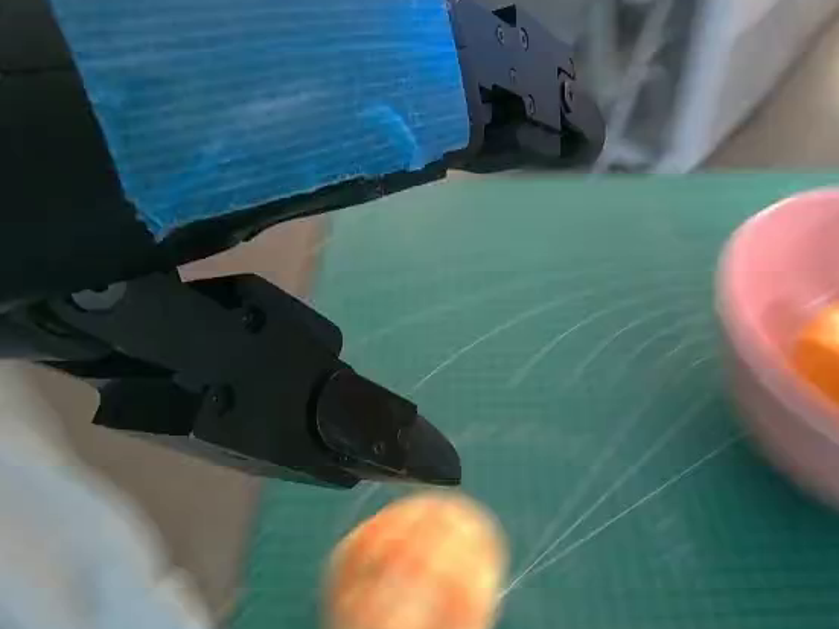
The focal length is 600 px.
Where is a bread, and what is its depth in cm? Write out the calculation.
Location: (413, 579)
Endpoints: (322, 588), (501, 588)
Apparent size = 501 − 322 = 179 px
Actual size ≈ 7.4 cm
Depth = focal length × actual size / apparent size = 600 × 7.4 / 179 = 24.8 cm
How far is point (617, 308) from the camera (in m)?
0.407
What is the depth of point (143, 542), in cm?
29.1
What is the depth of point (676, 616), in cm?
26.9
